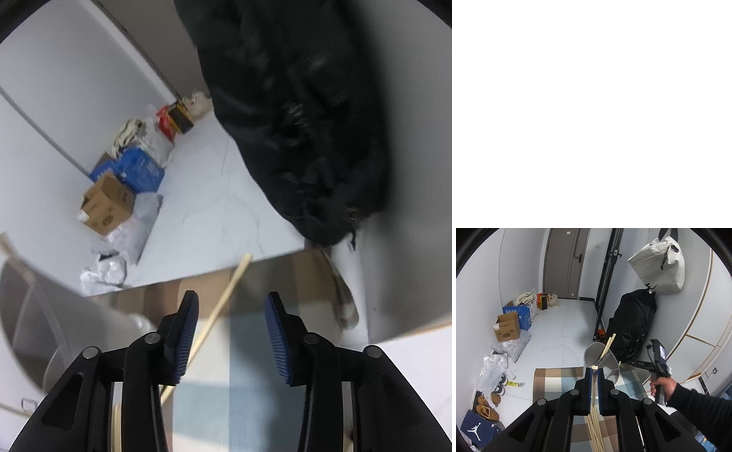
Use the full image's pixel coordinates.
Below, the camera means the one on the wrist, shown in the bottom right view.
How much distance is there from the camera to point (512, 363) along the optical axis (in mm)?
788

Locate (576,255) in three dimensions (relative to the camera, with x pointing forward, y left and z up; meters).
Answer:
(1.589, 0.346, 1.856)

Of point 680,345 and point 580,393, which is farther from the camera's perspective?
point 680,345

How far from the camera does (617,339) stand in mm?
552

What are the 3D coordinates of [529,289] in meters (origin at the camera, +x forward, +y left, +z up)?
(1.439, 1.154, 0.995)

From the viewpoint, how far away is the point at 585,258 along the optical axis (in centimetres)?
165.6

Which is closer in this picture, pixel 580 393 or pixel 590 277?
pixel 580 393

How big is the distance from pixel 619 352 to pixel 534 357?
2.620ft

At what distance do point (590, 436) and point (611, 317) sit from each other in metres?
1.15

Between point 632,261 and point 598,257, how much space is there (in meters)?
2.05

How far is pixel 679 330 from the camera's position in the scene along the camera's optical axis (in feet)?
1.03

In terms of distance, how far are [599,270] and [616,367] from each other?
7.447ft

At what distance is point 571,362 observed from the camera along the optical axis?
0.97m

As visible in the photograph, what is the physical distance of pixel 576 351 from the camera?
1.08 meters

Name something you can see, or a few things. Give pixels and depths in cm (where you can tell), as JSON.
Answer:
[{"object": "grey bag", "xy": [659, 264]}, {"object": "black backpack", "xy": [632, 328], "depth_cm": 46.0}, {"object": "checked table", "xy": [553, 381], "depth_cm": 36.3}, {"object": "grey divided utensil holder", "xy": [602, 364], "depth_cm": 32.2}, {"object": "wooden chopstick", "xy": [594, 388]}]

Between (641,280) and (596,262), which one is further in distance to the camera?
(596,262)

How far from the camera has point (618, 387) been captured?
1.292 ft

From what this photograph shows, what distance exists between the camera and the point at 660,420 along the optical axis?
0.05 meters
